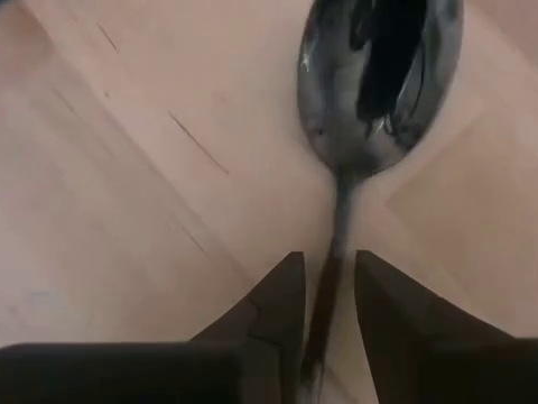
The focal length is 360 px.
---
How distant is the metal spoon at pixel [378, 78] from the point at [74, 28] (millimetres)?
99
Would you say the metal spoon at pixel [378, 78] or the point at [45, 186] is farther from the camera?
point at [45, 186]
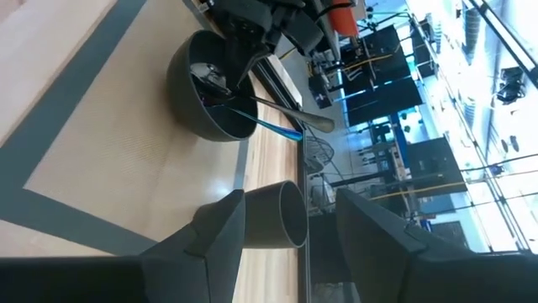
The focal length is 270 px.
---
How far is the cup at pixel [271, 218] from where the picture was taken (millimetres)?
282
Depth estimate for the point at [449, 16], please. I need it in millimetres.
4258
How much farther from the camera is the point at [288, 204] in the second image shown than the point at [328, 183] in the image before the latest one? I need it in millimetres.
231
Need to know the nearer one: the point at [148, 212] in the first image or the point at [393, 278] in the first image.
point at [393, 278] in the first image
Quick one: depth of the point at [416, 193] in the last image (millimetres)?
3012
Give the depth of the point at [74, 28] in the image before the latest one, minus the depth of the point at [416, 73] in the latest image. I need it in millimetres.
-4259
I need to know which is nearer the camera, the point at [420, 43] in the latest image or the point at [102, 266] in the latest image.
point at [102, 266] in the latest image
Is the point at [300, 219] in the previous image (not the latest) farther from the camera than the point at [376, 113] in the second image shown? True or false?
False
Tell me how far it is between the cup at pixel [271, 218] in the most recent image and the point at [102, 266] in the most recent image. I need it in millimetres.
254
